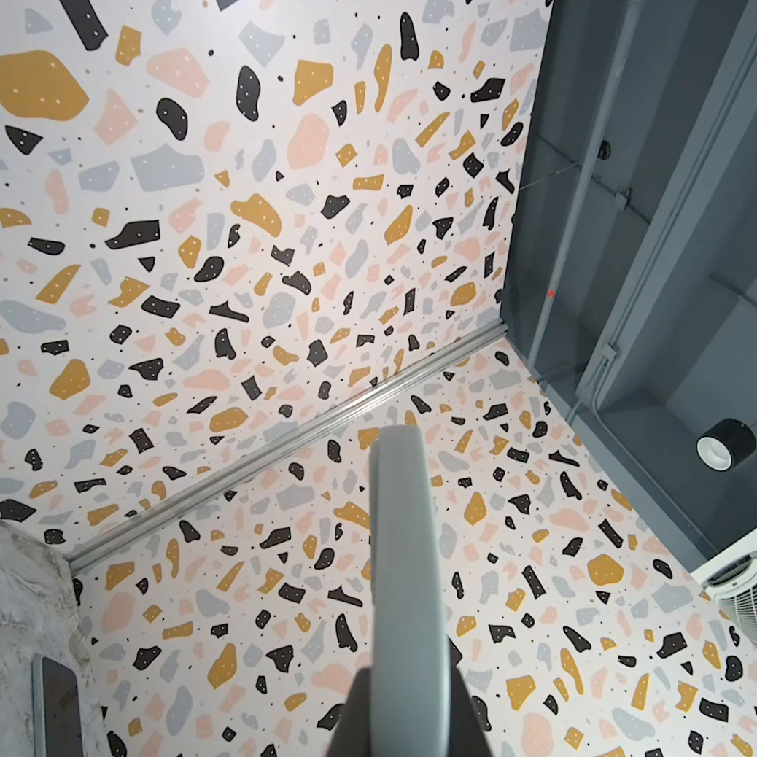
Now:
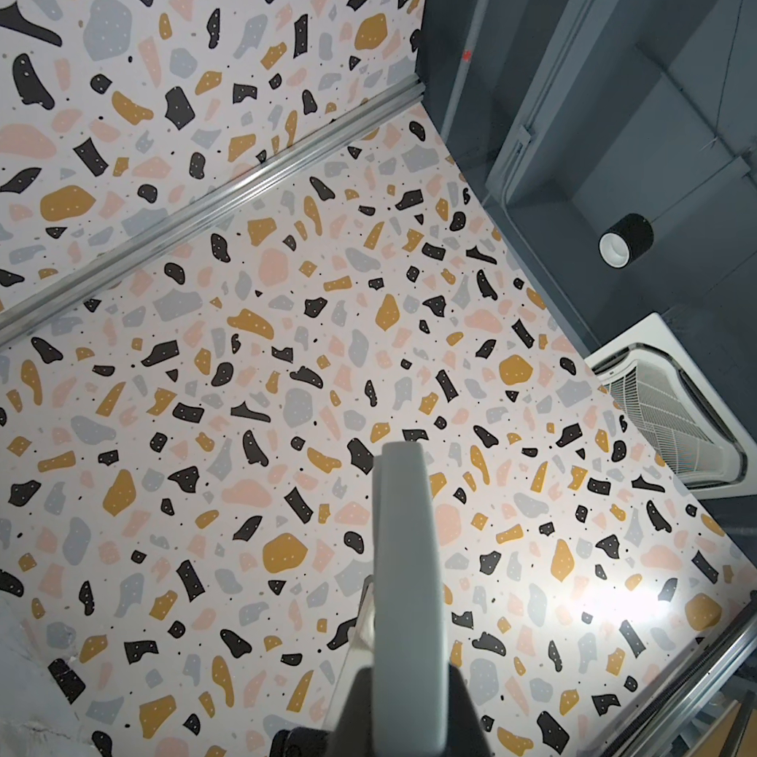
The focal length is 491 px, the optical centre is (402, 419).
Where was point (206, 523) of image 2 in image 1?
[293, 706]
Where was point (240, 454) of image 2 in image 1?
[332, 637]
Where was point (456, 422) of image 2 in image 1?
[544, 621]
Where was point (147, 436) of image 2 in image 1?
[254, 612]
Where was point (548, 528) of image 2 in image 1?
[655, 756]
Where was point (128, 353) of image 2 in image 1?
[250, 536]
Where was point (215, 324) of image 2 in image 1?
[323, 514]
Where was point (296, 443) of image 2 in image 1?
hidden
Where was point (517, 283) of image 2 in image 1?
[601, 484]
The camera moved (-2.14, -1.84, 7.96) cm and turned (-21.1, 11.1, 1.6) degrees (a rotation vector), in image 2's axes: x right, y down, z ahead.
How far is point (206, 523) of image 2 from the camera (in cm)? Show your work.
Match in image 1: (293, 706)
Lens distortion: small, but non-square pixels can throw off triangulation
Depth by eye ≈ 74.8 cm
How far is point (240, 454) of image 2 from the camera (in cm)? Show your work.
Match in image 1: (332, 637)
Lens distortion: small, but non-square pixels can throw off triangulation
Depth by eye ≈ 77.8 cm
